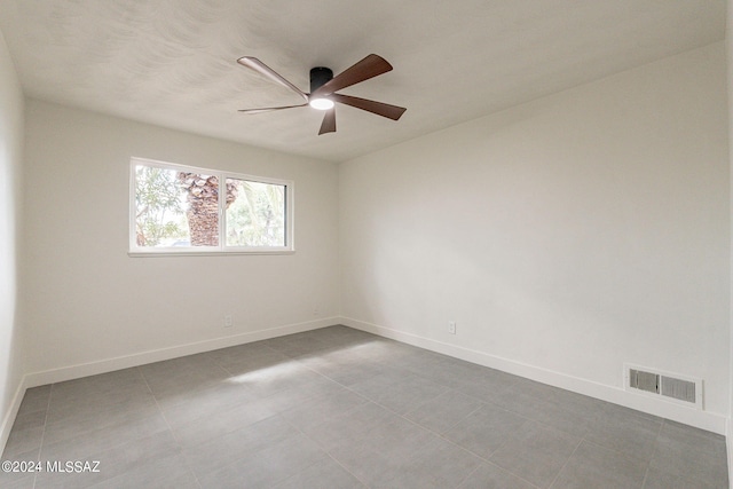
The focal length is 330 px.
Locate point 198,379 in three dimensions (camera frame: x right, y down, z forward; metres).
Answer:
(-1.54, 1.24, 3.05)

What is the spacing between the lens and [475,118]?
11.3ft

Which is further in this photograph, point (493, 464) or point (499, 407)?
point (499, 407)

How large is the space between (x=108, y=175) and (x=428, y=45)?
3.20m

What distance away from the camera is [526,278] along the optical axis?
3.07m

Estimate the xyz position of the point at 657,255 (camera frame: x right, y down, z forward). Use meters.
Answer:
(2.08, 0.08, 2.37)

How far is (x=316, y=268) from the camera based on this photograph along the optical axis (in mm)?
4961

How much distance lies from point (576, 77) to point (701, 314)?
75.0 inches

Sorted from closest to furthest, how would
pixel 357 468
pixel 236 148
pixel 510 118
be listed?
pixel 357 468, pixel 510 118, pixel 236 148

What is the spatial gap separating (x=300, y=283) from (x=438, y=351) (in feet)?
6.96

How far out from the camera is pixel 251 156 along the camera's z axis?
4.29 m

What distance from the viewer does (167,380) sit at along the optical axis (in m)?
3.02

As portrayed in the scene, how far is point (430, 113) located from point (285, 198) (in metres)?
2.39

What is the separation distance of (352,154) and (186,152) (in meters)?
2.08

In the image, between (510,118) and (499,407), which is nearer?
(499,407)

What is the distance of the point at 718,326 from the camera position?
2.16m

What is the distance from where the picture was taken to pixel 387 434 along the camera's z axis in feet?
7.04

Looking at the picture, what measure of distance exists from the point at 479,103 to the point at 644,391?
264 cm

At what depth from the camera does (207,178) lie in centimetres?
401

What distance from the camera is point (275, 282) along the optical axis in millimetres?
4512

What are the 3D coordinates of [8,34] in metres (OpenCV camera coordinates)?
(-2.17, -1.27, 2.02)

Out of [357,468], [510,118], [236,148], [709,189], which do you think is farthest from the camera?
[236,148]
